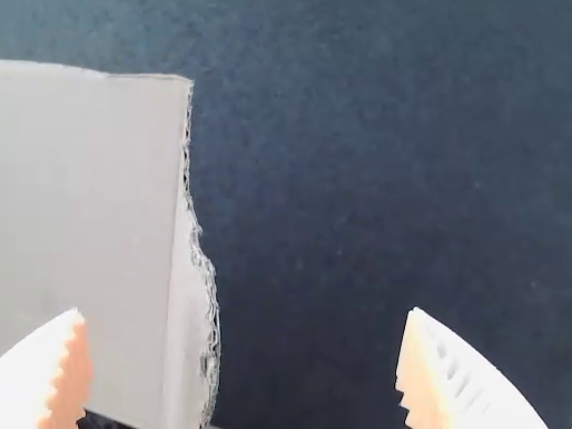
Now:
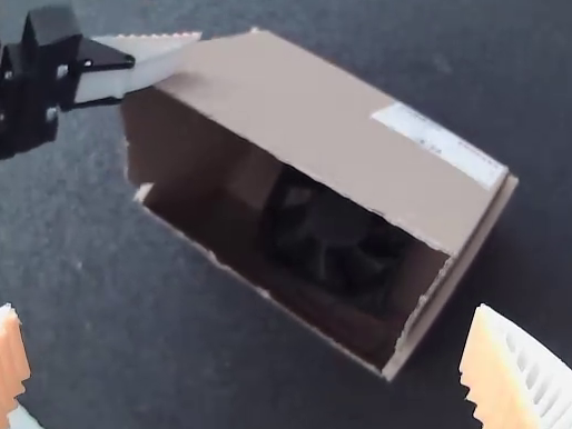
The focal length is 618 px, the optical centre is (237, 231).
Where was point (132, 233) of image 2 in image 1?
out of view
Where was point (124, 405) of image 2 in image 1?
out of view
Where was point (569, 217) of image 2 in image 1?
[336, 407]
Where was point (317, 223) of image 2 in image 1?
out of view
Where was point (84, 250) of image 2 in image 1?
out of view
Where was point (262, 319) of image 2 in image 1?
out of view
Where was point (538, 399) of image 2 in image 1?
on the gripper
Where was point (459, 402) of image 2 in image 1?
out of view
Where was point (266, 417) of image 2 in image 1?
out of view
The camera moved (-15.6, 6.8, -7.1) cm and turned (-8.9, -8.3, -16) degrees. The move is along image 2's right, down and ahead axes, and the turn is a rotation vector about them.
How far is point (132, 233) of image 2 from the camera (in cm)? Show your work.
Same point in image 1: out of view, so can't triangulate
Depth by eye ≈ 44.0 cm
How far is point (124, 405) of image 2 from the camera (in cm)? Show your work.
Same point in image 1: out of view, so can't triangulate
Depth by eye ≈ 41.7 cm
